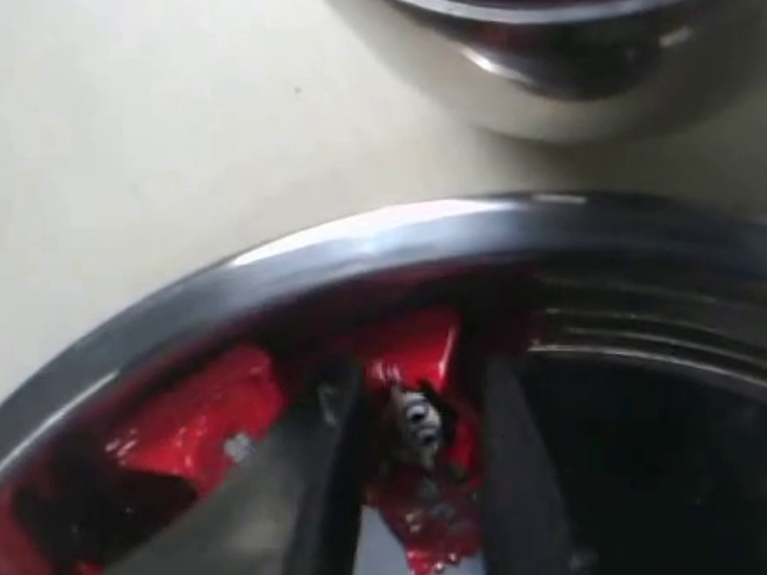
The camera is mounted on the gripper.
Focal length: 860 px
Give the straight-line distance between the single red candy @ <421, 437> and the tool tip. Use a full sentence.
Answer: From the fingertips, the distance to the single red candy @ <421, 437> comes to 0.9 cm.
